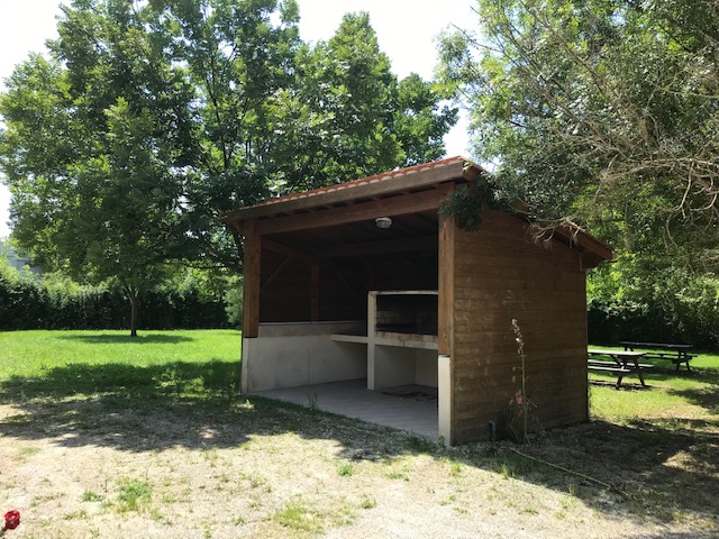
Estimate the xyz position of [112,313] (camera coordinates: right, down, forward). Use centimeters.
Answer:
(-1283, 231, 2714)

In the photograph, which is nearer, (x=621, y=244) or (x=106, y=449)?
(x=106, y=449)

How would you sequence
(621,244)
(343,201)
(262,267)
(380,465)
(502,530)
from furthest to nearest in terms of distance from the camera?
(262,267) > (621,244) > (343,201) > (380,465) > (502,530)

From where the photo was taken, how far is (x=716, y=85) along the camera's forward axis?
14.6 ft

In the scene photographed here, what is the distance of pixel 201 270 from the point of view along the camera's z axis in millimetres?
13125

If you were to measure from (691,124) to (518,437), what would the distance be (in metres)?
4.10

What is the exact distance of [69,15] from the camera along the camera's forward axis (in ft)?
35.9

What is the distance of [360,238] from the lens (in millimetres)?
10461

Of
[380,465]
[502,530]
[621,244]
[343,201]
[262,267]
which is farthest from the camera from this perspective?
[262,267]

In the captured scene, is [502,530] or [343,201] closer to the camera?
[502,530]

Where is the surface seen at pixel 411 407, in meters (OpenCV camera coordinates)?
(0.86, 2.28, 8.62)

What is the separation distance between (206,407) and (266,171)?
461cm

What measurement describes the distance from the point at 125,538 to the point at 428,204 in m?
4.76

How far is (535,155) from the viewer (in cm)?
573

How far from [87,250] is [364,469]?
6.98m

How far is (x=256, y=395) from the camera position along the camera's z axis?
9.43m

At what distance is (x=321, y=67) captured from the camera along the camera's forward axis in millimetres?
11609

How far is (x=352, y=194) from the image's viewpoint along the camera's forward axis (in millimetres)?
7109

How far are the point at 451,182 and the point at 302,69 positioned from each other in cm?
702

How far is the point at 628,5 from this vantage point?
6.09 metres

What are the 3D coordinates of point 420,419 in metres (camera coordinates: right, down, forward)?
(0.90, 2.21, 7.68)

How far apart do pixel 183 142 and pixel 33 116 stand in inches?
112
